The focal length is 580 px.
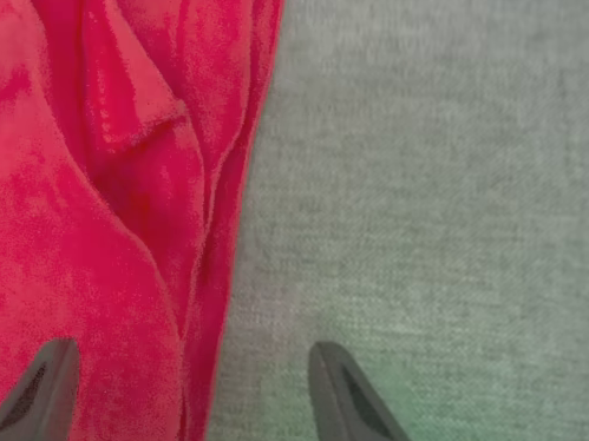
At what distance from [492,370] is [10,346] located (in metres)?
0.10

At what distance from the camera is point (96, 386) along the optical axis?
118 mm

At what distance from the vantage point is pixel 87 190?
0.418ft

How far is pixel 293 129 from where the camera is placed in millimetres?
139

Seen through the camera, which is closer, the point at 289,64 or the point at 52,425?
the point at 52,425

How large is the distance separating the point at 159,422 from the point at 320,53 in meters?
0.09

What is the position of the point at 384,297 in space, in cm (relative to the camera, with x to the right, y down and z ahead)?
(1.8, 1.7, 12.8)

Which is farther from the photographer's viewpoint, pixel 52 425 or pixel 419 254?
pixel 419 254

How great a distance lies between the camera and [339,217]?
0.13 metres

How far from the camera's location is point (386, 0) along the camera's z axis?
15.1cm

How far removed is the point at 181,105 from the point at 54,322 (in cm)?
5.7

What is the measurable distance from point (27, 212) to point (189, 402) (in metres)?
0.06

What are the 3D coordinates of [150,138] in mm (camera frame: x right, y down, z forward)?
(-32, -18, 128)

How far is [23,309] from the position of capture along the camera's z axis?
12.2cm

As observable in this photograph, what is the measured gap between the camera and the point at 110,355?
0.393 ft

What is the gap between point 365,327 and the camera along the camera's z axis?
0.13m

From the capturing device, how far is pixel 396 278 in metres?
0.13

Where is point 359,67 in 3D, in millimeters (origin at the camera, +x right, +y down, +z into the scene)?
(15, -36, 144)

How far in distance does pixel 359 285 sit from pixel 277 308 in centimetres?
1.8

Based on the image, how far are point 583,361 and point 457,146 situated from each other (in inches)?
2.02

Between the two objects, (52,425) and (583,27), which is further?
(583,27)
